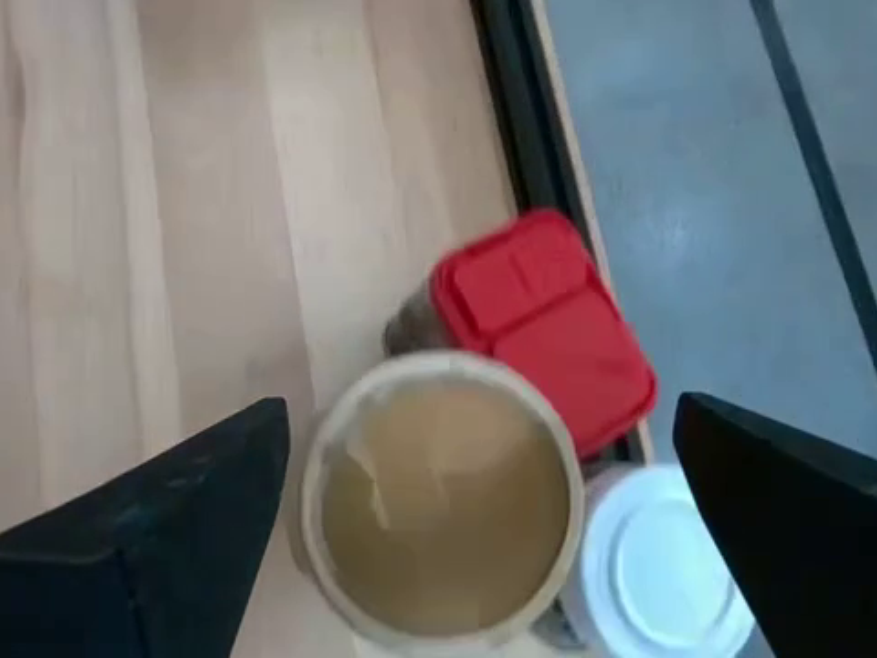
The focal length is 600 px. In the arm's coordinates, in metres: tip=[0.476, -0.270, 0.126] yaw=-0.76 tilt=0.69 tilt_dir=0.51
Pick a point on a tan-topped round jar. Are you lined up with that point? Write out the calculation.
Tan-topped round jar: pixel (444, 485)
Going straight down, the gripper lands at: (455, 440)
Offset right in the image ≈ -0.002 m
Offset up in the image ≈ -0.008 m
Image right, in the arm's axes = (cos(yaw), sin(yaw)) = (cos(-0.76), sin(-0.76)) = (0.725, -0.689)
Image up, in the arm's axes = (-sin(yaw), cos(yaw)) = (0.689, 0.725)
Move = offset right × image right + offset up × image up = -0.002 × (0.725, -0.689) + (-0.008) × (0.689, 0.725) = (-0.007, -0.004) m
Goal = tip + move = (0.476, -0.270) + (-0.007, -0.004) = (0.469, -0.274) m
Distance to move = √((-0.007)² + (-0.004)²) = 0.008 m
Lined up (within 0.02 m)? 0.008 < 0.02, so yes
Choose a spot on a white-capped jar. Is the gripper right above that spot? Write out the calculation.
White-capped jar: pixel (658, 576)
Going straight down, the gripper lands at: (455, 440)
Offset right in the image ≈ 0.047 m
Offset up in the image ≈ -0.027 m
Image right, in the arm's axes = (cos(yaw), sin(yaw)) = (cos(-0.76), sin(-0.76)) = (0.725, -0.689)
Image up, in the arm's axes = (-sin(yaw), cos(yaw)) = (0.689, 0.725)
Move = offset right × image right + offset up × image up = 0.047 × (0.725, -0.689) + (-0.027) × (0.689, 0.725) = (0.015, -0.052) m
Goal = tip + move = (0.476, -0.270) + (0.015, -0.052) = (0.491, -0.322) m
Distance to move = √(0.015² + (-0.052)²) = 0.054 m
Lined up (within 0.02 m)? 0.054 ≥ 0.02, so no
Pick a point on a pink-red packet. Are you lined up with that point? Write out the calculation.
Pink-red packet: pixel (539, 339)
Going straight down, the gripper lands at: (455, 440)
Offset right in the image ≈ 0.031 m
Offset up in the image ≈ 0.031 m
Image right, in the arm's axes = (cos(yaw), sin(yaw)) = (cos(-0.76), sin(-0.76)) = (0.725, -0.689)
Image up, in the arm's axes = (-sin(yaw), cos(yaw)) = (0.689, 0.725)
Move = offset right × image right + offset up × image up = 0.031 × (0.725, -0.689) + 0.031 × (0.689, 0.725) = (0.044, 0.001) m
Goal = tip + move = (0.476, -0.270) + (0.044, 0.001) = (0.520, -0.269) m
Distance to move = √(0.044² + 0.001²) = 0.044 m
Lined up (within 0.02 m)? 0.044 ≥ 0.02, so no
